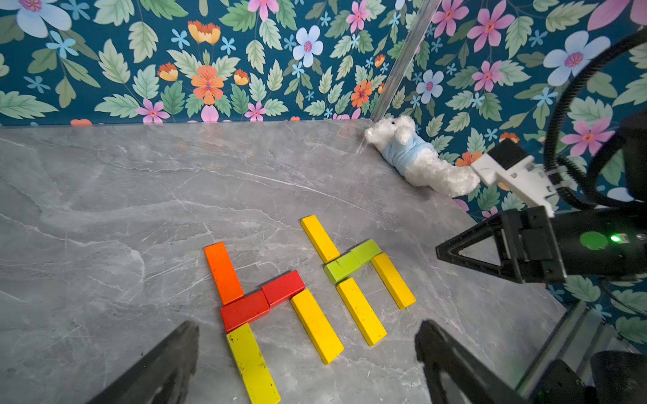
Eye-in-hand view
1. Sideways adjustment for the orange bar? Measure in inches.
Left 4.5 inches
